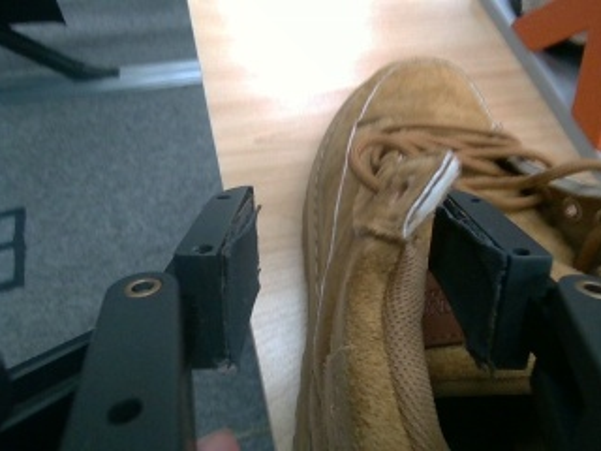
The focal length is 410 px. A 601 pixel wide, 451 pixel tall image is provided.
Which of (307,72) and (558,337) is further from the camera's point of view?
(307,72)

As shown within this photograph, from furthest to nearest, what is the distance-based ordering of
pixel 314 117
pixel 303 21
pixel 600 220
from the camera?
1. pixel 303 21
2. pixel 314 117
3. pixel 600 220

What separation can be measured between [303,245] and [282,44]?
183mm

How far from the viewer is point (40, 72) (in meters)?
1.115

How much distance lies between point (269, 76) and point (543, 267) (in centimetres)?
27.5

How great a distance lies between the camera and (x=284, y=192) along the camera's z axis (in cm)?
25.8

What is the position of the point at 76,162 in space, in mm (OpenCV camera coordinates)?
(-534, -150, 987)

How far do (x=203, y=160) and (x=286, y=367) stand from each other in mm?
874

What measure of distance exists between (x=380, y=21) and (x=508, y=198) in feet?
0.865

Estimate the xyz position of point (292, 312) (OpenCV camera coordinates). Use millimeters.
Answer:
(-4, 47, 220)

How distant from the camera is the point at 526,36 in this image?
33.0 cm

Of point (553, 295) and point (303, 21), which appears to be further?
point (303, 21)

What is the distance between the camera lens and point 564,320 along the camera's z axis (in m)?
0.063

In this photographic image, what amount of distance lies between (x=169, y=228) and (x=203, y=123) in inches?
12.41

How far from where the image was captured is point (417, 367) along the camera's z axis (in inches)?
2.96

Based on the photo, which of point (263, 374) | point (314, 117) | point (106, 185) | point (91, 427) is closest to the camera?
point (91, 427)

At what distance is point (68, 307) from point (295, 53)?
0.739 meters

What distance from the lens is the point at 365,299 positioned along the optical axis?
0.270ft

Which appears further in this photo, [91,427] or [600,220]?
[600,220]

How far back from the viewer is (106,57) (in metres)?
1.160

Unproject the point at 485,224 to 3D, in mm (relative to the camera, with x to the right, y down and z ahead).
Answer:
(39, 0, 84)

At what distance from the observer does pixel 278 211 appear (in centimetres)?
25.1

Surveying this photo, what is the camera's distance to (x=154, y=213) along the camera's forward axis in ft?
3.071
